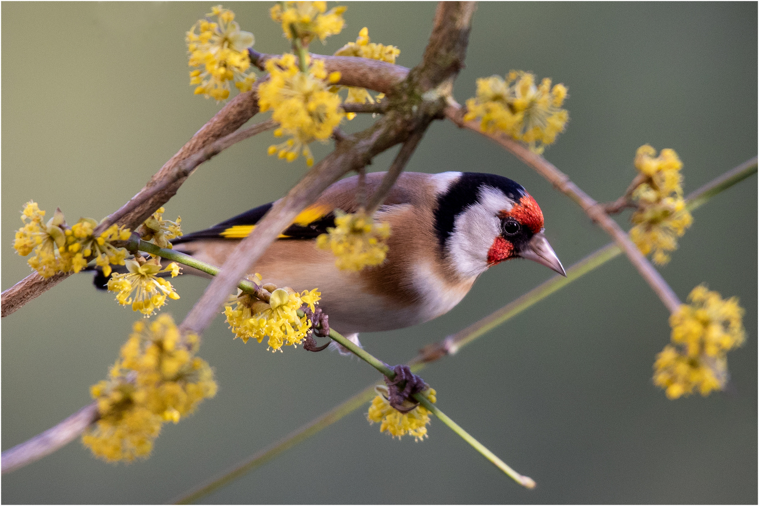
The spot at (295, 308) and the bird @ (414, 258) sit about 3.3 inches from each other.
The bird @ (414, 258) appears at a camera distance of 10.4 inches.
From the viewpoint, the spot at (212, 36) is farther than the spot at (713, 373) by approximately 1.0 inches.
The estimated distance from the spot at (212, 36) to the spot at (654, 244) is 3.4 inches.
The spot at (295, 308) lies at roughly 7.4 inches from the camera.
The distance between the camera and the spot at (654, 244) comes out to 6.4 inches.
